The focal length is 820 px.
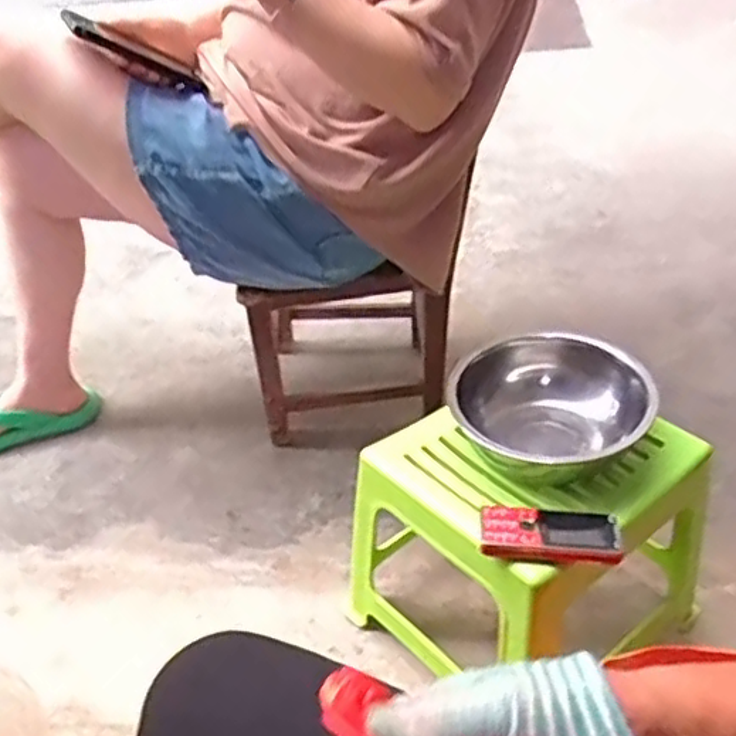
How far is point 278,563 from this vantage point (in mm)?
1117

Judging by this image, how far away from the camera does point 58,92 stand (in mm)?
936

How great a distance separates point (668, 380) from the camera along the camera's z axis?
4.610 ft

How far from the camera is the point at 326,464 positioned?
49.56 inches

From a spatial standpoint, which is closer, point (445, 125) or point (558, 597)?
point (445, 125)

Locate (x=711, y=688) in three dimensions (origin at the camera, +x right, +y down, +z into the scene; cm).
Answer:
(15.2, 14.2, 36.4)

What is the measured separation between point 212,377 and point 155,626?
1.560 feet

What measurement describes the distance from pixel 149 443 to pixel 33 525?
0.724 ft

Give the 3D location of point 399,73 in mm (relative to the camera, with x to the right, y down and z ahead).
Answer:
(30, -287, 821)

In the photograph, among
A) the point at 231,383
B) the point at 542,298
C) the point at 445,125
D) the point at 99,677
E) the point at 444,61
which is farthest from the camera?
the point at 542,298

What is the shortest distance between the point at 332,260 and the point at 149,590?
1.683 feet

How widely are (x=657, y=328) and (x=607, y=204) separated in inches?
11.71

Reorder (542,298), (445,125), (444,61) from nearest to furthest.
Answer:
(444,61), (445,125), (542,298)

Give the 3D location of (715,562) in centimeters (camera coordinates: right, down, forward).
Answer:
(44.2, 24.8, 105.5)

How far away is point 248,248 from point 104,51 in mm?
272

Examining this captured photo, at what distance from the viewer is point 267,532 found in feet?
3.814

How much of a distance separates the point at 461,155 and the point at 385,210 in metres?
0.106

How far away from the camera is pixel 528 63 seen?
2.374 metres

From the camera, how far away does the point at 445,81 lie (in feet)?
2.707

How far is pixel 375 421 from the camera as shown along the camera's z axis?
1290mm

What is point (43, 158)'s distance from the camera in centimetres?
109.2

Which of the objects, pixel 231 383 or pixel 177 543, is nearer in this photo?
pixel 177 543

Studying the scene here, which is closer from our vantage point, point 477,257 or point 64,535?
point 64,535
